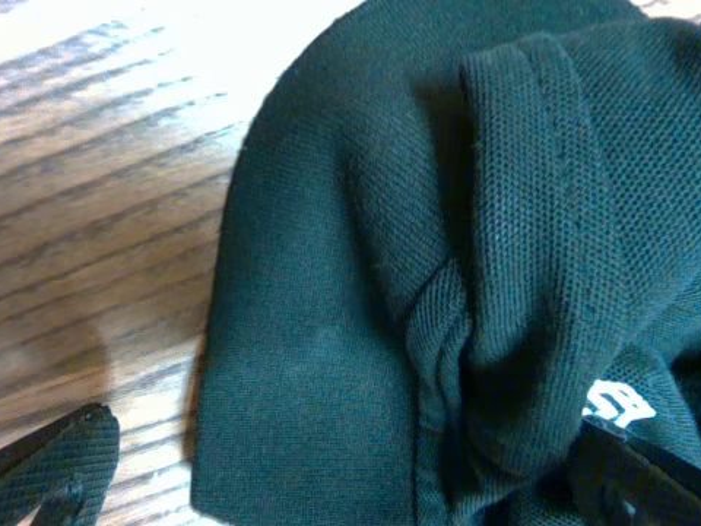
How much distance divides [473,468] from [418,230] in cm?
4.9

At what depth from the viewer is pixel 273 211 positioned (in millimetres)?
98

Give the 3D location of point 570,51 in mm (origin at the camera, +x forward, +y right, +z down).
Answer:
(77, 36, -34)

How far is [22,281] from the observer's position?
3.77 inches

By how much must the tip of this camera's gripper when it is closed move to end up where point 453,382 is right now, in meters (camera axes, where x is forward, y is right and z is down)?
(-0.010, 0.020, -0.013)

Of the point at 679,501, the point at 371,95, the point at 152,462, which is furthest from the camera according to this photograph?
the point at 152,462

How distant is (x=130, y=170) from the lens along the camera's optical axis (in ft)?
0.321

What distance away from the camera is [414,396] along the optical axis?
103 mm

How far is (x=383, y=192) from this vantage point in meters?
0.085

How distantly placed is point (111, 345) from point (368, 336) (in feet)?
0.185

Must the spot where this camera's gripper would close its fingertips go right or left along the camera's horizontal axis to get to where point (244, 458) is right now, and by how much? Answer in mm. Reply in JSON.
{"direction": "left", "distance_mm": 23}

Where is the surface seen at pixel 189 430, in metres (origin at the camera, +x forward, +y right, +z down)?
(0.112, -0.038, 0.040)

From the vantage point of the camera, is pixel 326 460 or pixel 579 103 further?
pixel 326 460

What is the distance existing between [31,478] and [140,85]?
73mm

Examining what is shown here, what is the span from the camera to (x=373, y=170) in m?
0.086

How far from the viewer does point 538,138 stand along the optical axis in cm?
7.2

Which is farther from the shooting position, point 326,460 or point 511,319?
point 326,460

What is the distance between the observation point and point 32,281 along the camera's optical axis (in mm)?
96

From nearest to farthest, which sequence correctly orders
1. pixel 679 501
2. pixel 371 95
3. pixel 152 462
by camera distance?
pixel 679 501 → pixel 371 95 → pixel 152 462

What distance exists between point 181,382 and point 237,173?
5.0cm

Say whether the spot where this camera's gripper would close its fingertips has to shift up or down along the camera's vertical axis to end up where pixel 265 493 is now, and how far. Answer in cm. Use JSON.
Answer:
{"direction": "down", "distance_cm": 2.0}

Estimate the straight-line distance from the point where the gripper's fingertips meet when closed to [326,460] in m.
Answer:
0.019

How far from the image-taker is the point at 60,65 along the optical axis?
0.091 meters

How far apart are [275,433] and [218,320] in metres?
0.029

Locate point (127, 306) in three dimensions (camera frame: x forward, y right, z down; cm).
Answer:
(10.3, -4.9, 0.9)

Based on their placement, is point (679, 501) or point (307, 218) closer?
point (679, 501)

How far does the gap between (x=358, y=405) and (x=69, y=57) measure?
92 mm
